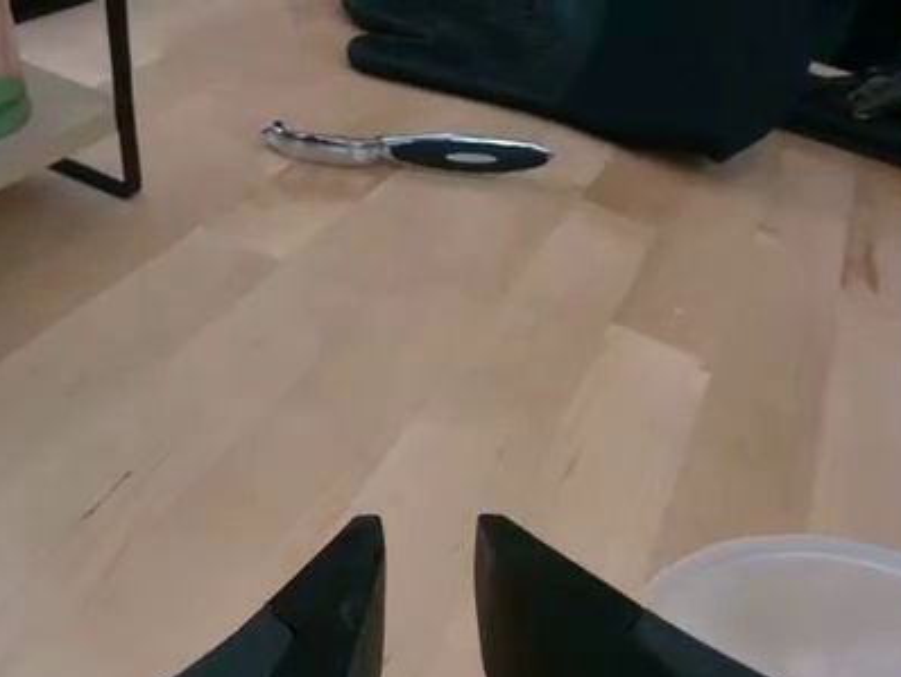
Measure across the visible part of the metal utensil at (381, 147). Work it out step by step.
Real size ≈ 15.9 cm
Endpoints: (265, 139), (549, 160)
Size in the image = √((549 − 265)² + (160 − 139)²) = 285 px
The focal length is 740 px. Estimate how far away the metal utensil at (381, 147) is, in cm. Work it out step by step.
Distance from the camera = focal length × real size / size in the image = 740 × 15.9 / 285 = 41.3 cm
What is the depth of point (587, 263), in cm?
36.4
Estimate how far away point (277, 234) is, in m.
0.348
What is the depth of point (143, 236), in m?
0.335
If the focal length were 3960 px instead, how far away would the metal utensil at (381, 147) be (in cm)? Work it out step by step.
Distance from the camera = focal length × real size / size in the image = 3960 × 15.9 / 285 = 220.9 cm
